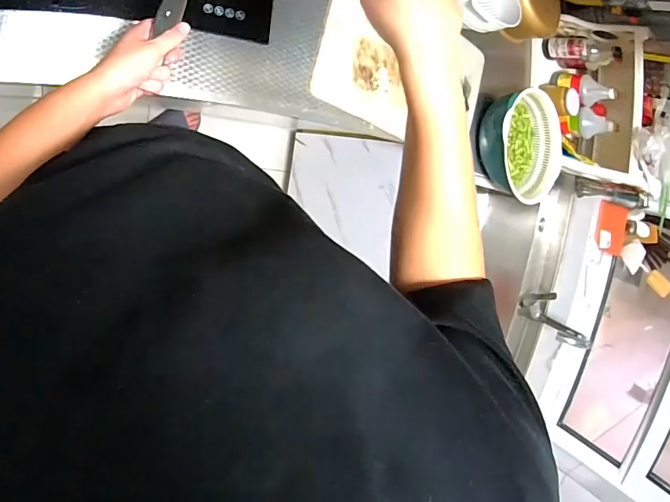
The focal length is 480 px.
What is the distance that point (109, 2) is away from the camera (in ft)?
1.868

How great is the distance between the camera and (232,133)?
75.62 inches

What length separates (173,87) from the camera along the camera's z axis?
669 millimetres

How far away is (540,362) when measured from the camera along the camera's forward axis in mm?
1378

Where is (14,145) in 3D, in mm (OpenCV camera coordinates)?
(-264, -95, 329)

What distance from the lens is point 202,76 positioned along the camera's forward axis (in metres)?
0.690

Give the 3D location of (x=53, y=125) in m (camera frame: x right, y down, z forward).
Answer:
(-0.248, -0.121, 0.366)

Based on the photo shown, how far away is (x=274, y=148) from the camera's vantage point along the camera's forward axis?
5.762ft

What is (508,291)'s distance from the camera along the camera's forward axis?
1.460 m

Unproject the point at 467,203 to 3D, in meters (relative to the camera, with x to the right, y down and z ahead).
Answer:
(0.126, -0.044, 0.430)

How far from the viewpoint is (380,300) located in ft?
0.964

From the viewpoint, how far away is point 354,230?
1271 millimetres
